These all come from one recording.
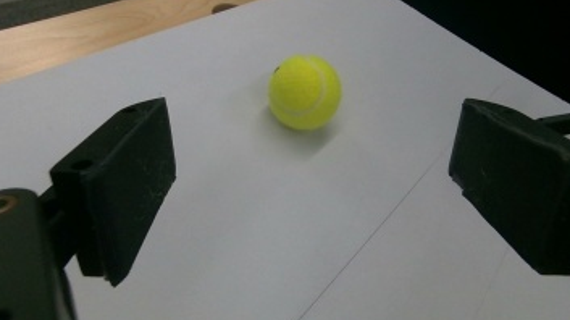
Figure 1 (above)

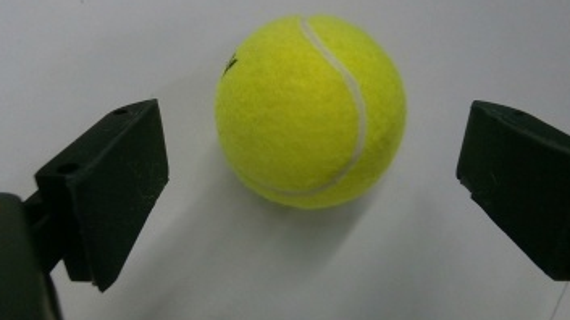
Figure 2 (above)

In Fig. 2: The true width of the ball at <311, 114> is 2.4 inches.
